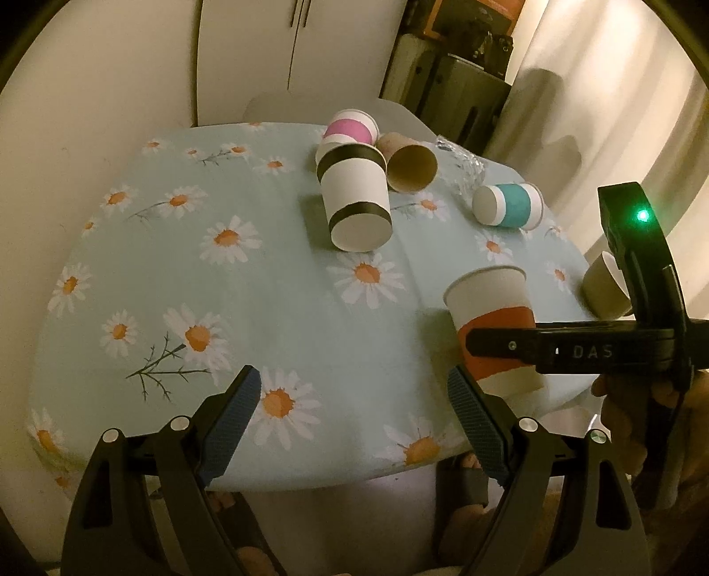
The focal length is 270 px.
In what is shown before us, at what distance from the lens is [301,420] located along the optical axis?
6.27 inches

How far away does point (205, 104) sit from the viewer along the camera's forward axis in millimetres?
1029

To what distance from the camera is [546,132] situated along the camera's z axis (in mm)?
699

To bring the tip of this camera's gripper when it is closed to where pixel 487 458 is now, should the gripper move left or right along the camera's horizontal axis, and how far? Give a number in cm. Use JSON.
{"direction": "right", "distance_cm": 4.3}

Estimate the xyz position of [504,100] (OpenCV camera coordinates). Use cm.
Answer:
(63.4, -84.3, 82.4)

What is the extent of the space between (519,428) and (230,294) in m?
0.204

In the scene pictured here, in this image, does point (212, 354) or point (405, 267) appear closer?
point (212, 354)

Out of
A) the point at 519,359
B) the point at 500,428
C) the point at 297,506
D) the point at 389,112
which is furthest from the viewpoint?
the point at 389,112

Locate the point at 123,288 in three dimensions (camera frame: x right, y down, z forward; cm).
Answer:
(-20.3, -0.7, 17.5)

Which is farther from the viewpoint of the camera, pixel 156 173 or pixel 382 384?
pixel 156 173

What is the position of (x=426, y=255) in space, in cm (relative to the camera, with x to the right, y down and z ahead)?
(7.2, -4.2, 27.3)

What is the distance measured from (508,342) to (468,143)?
1.184 m

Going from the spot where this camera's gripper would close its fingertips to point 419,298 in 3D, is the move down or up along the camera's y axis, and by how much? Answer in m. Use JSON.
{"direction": "up", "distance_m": 0.033}

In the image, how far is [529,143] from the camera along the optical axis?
0.782 m

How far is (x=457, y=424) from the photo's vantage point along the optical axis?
17.6cm

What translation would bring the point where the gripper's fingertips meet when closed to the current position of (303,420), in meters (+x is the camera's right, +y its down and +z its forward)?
(-0.033, 0.044, 0.029)

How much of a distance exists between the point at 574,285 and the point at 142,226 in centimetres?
57.1

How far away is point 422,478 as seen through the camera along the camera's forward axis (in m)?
0.495

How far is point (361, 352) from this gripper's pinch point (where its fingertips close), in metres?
0.066

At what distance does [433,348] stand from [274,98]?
796 millimetres

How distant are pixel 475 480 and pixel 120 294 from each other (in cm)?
67.1

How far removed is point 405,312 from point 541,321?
0.565ft

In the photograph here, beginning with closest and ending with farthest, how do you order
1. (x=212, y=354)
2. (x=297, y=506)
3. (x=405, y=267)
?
(x=212, y=354) < (x=405, y=267) < (x=297, y=506)

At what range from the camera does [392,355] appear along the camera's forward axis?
200mm

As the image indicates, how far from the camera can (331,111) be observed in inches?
23.53

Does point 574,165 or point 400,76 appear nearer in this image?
point 574,165

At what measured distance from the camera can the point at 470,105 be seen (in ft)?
2.826
